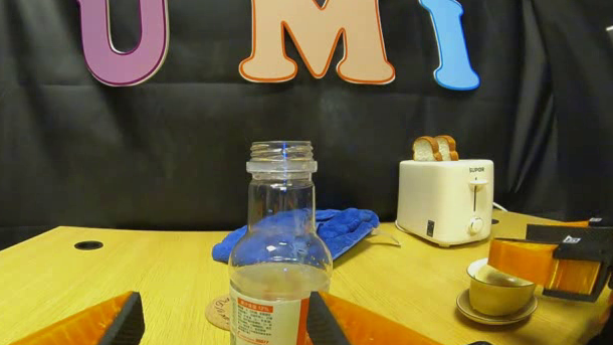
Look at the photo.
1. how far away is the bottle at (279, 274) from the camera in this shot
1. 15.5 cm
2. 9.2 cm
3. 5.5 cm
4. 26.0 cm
1
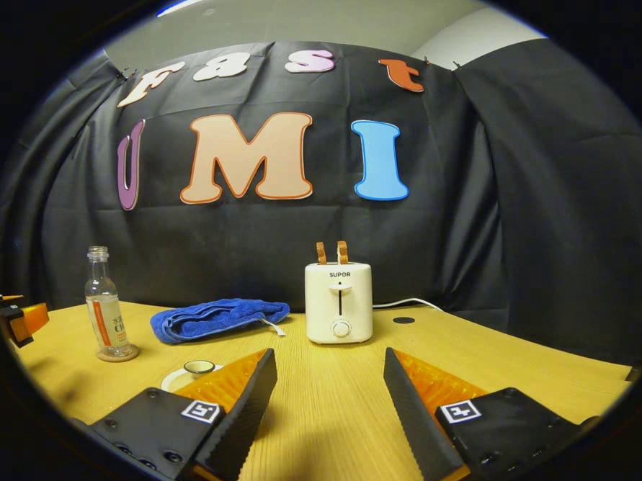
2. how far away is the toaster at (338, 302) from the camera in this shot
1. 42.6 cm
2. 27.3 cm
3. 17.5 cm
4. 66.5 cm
1
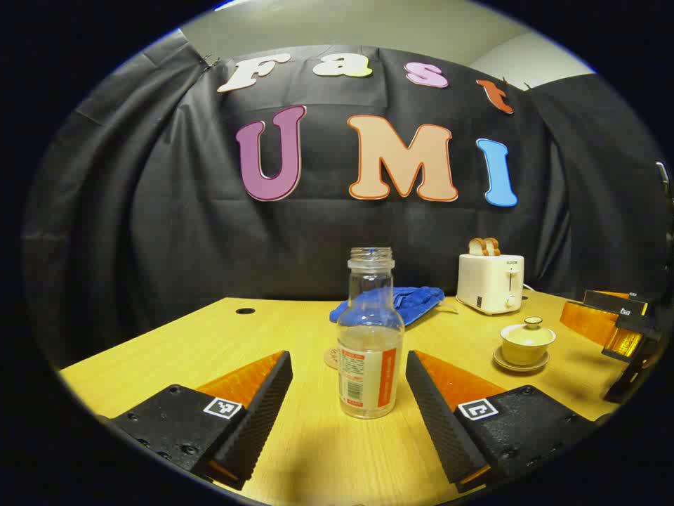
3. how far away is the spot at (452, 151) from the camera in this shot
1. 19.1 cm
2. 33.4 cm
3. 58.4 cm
3
